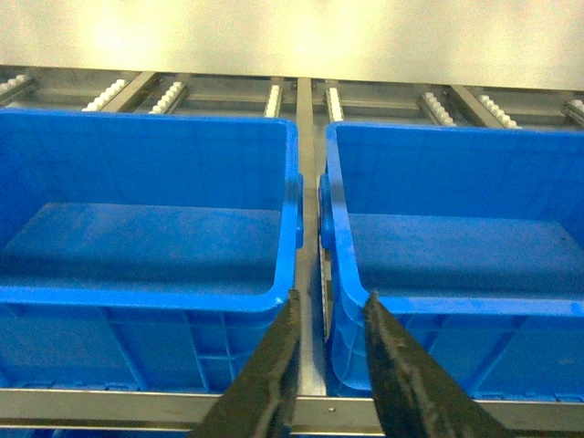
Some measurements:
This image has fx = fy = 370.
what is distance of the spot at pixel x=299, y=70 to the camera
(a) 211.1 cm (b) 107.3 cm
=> b
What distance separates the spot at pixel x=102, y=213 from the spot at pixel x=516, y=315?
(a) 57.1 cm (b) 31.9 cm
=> a
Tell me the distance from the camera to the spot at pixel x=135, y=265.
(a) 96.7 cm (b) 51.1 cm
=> b
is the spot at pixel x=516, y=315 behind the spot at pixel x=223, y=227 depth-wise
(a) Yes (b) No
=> b
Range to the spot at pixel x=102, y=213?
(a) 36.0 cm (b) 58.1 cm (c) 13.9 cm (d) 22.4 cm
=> b
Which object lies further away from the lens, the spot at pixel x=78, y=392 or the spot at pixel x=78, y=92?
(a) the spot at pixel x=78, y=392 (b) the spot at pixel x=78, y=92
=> b
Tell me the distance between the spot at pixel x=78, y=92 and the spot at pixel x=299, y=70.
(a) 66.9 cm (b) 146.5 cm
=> a
